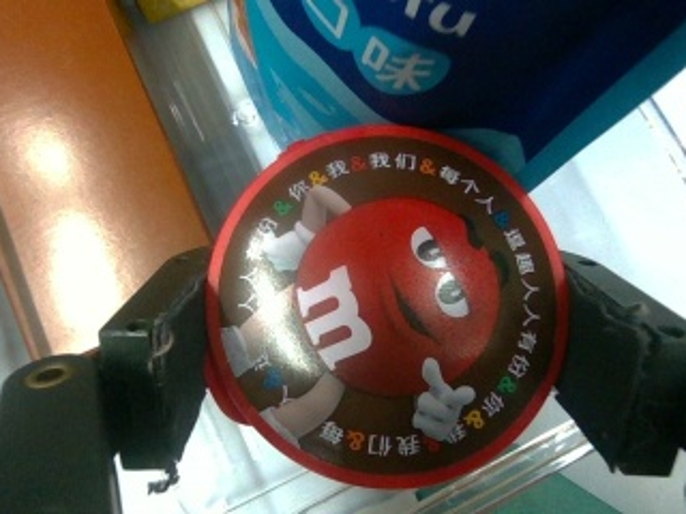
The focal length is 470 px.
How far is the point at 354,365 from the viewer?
0.086 m

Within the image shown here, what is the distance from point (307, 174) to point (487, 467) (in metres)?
0.119

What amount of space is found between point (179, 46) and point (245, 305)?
0.141 metres

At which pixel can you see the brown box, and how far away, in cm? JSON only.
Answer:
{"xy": [58, 161], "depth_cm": 11.1}

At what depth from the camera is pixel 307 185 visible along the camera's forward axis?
0.282 ft

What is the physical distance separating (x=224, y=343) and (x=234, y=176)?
0.337ft

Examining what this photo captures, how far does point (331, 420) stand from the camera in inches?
3.31

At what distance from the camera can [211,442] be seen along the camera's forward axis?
15.8cm

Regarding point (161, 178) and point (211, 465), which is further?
point (211, 465)

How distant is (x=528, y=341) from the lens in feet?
0.284

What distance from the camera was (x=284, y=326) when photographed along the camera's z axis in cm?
8.6

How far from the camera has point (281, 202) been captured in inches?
3.40

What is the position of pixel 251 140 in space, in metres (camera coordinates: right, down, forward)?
(-0.035, -0.045, 0.178)

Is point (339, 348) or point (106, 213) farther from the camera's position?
point (106, 213)

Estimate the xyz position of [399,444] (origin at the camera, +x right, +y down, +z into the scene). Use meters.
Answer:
(0.010, 0.034, 0.083)

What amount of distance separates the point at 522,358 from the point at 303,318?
0.041 metres

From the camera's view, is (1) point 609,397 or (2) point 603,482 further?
(2) point 603,482

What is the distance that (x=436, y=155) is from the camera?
0.277 feet
